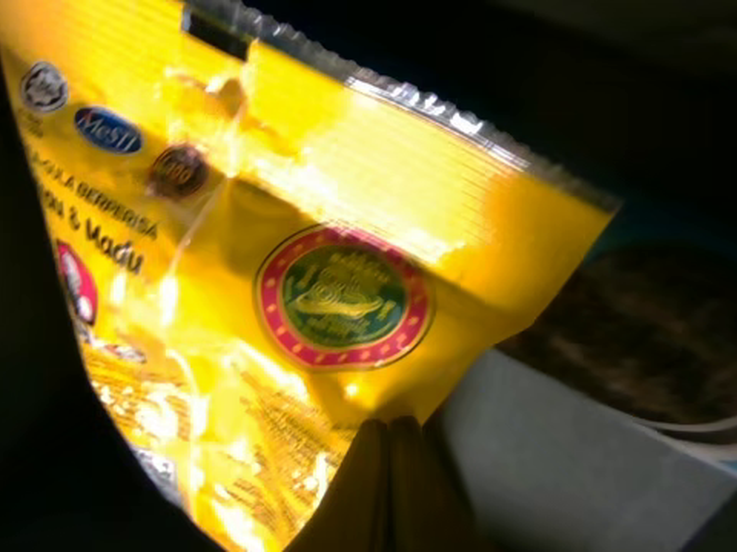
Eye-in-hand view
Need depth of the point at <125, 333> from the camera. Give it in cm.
10.0 centimetres
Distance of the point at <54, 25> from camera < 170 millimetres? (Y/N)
Y
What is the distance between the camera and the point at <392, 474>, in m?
0.073 metres
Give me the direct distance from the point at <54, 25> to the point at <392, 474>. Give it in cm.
9.4 centimetres
